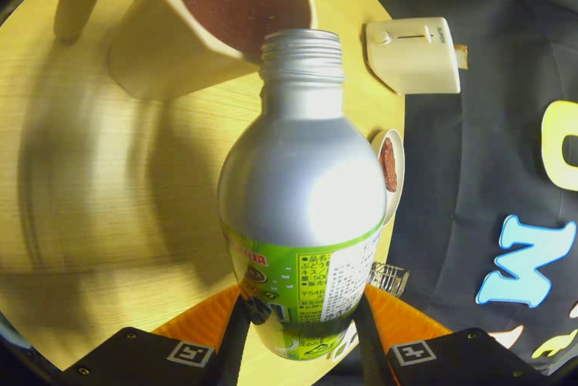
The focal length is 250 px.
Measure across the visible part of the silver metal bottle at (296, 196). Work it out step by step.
True span ≈ 5.8 cm
Edges: (221, 215), (385, 175)
Span in pixels = sqrt((385 - 221)^2 + (215 - 175)^2) = 169 px
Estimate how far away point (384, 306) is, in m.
0.109
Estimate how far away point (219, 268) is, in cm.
21.4
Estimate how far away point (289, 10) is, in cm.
11.7
